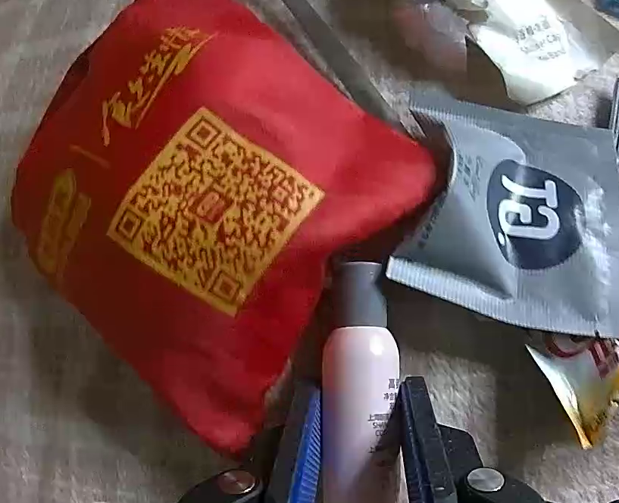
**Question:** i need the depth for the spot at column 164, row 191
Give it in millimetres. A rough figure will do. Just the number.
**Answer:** 119

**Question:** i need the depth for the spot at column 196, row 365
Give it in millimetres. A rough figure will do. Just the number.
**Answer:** 120

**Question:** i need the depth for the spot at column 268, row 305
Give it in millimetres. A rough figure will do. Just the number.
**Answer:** 119

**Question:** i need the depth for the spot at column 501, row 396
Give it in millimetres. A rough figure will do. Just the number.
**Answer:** 137

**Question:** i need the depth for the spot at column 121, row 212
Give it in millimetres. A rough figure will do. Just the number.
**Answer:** 120

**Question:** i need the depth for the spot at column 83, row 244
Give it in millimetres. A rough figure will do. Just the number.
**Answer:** 125

